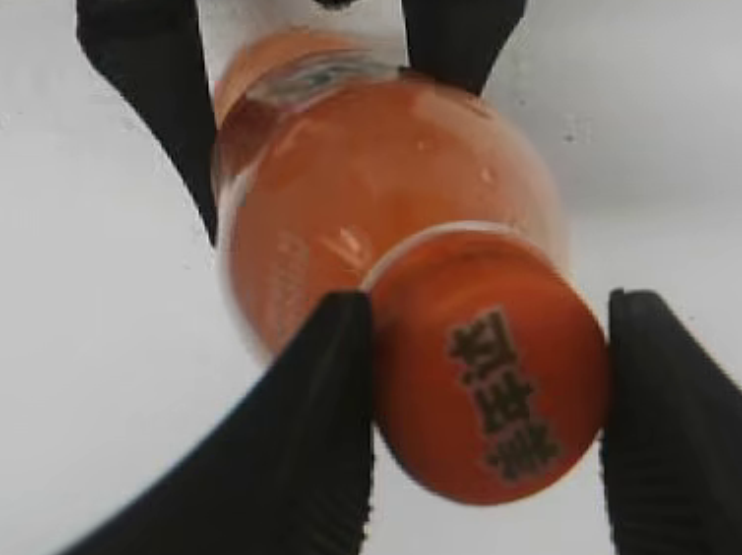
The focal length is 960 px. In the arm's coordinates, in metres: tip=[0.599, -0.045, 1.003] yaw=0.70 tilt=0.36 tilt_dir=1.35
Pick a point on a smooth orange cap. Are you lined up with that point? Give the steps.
Smooth orange cap: pixel (496, 396)
Spot straight below the gripper: (493, 373)
Gap right in the picture ≈ -0.003 m
Gap up in the picture ≈ 0.003 m
Picture right, in the arm's axes = (cos(yaw), sin(yaw)) = (cos(0.70), sin(0.70)) = (0.765, 0.644)
Picture up, in the arm's axes = (-sin(yaw), cos(yaw)) = (-0.644, 0.765)
Move = gap right × picture right + gap up × picture up = -0.003 × (0.765, 0.644) + 0.003 × (-0.644, 0.765) = (-0.004, 0.000) m
Goal = tip + move = (0.599, -0.045) + (-0.004, 0.000) = (0.595, -0.045) m
Distance to move = √((-0.004)² + 0.000²) = 0.004 m
Lined up (within 0.02 m)? 0.004 < 0.02, so yes
